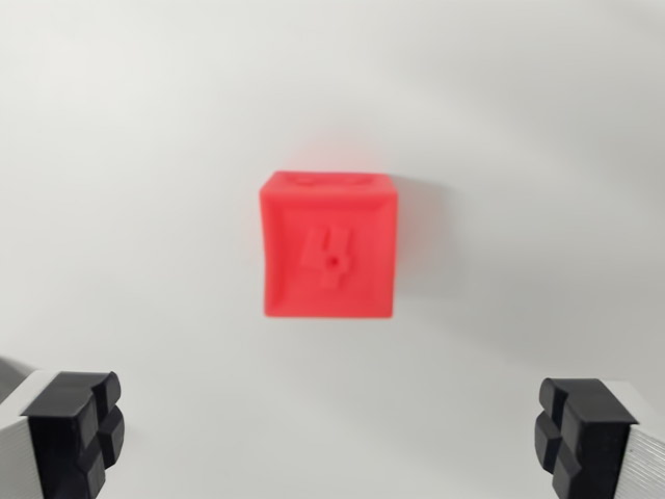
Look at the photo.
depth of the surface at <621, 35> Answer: 22.9 centimetres.
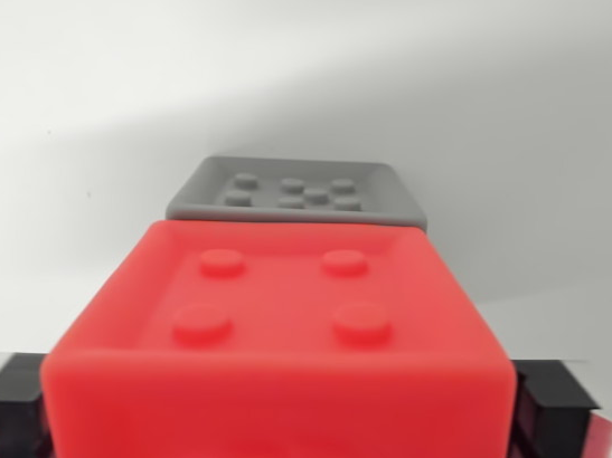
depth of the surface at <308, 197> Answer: 13.8 centimetres.
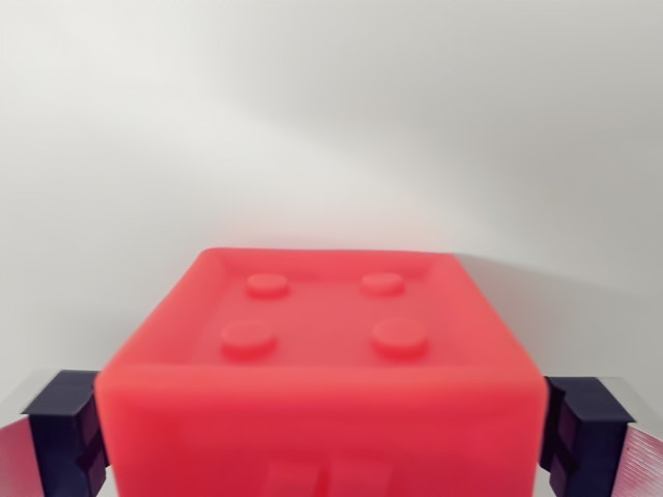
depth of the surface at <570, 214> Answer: 10.5 centimetres.
